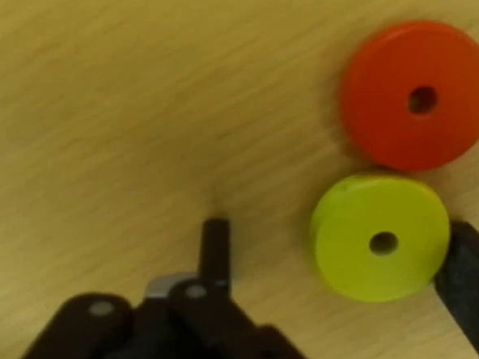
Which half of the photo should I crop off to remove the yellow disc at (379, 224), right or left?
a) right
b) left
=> a)
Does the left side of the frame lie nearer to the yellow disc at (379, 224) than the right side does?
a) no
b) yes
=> a)
